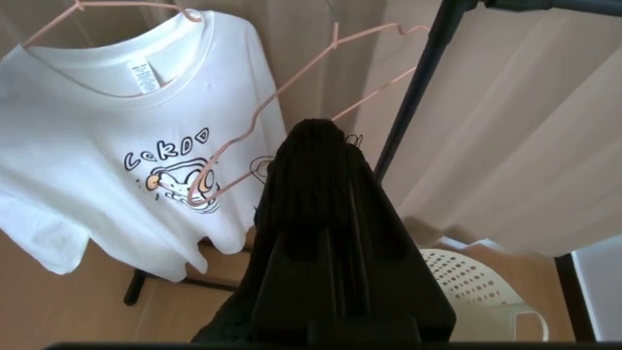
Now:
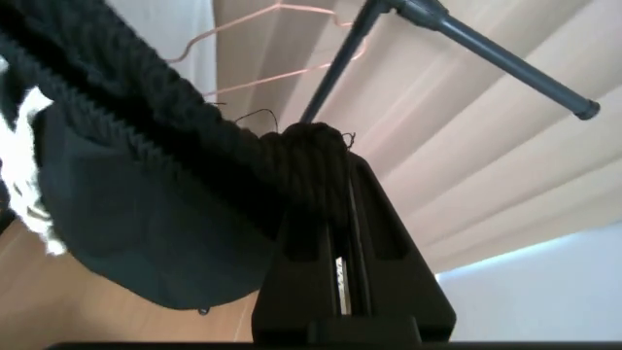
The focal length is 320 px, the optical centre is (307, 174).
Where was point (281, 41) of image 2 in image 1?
[339, 60]
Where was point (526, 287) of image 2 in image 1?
out of view
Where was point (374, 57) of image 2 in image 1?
[447, 46]
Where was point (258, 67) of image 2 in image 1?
[320, 92]
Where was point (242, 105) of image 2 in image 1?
hidden
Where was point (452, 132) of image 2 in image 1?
[567, 100]
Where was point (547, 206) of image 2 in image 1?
out of view
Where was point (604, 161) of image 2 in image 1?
out of view
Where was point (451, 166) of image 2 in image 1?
[572, 138]
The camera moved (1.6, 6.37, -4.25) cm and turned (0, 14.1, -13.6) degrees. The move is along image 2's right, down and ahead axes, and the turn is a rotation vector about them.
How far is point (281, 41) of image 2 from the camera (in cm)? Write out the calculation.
Match in image 1: (339, 60)
Lens distortion: small
With the camera's turn undone = (339, 60) rotated by (0, -14.1, 13.6) degrees = (287, 62)
Shift in y = 62 - 41 = 21 px
Pixels from centre = 62 - 174 = -112 px
Depth = (focal length × move down - pixels from centre × move ahead) / shift = (320 × 6.37 - (-112) × (-4.25)) / 21 = (2038.4 - 476) / 21 = 1562.4 / 21 = 74.4 cm
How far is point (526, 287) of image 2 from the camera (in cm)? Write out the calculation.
Match in image 1: out of view, so can't triangulate
Depth ≈ 109.8 cm
